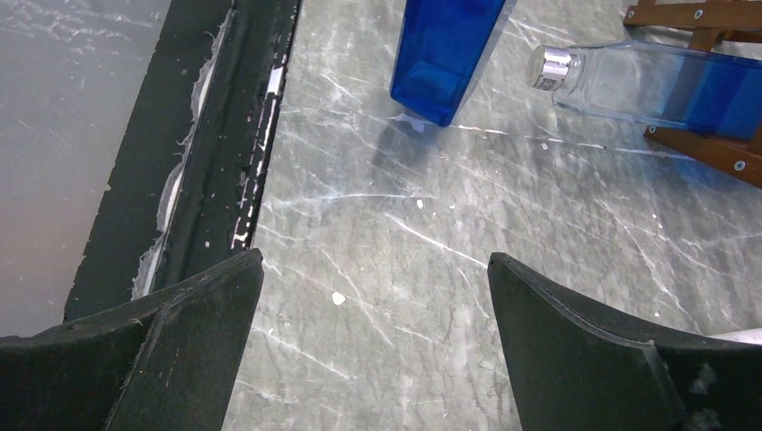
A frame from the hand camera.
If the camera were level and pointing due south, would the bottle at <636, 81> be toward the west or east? west
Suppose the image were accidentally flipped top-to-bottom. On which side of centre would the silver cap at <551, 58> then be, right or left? right
